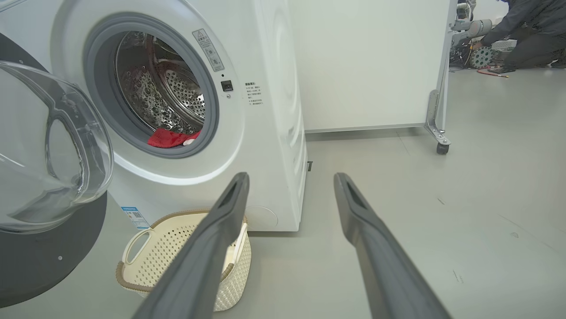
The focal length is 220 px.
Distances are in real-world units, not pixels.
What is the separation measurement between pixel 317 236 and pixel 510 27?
2.234 meters

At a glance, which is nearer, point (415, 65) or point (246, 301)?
point (246, 301)

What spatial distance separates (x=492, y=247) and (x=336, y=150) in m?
0.690

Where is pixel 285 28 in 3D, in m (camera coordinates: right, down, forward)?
(0.012, -0.413, 0.616)

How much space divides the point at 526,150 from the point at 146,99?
4.745 feet

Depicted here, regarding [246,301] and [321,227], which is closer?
[246,301]

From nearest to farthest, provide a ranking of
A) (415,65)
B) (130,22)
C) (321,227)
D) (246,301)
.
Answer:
(130,22)
(246,301)
(321,227)
(415,65)

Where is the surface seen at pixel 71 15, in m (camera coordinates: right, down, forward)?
(-0.422, -0.322, 0.422)

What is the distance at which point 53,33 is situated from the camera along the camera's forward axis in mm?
439

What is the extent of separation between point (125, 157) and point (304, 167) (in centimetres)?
60.9

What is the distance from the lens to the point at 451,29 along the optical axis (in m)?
0.791

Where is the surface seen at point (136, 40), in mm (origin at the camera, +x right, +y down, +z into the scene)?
(-377, -352, 567)

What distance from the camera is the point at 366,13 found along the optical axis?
0.803 metres

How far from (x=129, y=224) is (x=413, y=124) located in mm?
1324

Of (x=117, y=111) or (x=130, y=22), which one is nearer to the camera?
(x=130, y=22)

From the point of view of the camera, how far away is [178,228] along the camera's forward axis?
66.2 cm

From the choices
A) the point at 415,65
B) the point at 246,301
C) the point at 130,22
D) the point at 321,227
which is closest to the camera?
the point at 130,22

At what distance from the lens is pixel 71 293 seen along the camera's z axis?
25.25 inches

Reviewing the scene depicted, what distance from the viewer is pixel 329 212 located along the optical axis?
772mm

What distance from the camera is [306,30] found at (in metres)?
0.867

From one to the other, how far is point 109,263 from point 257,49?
807 millimetres

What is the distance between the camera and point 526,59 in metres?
1.621

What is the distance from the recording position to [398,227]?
2.221ft
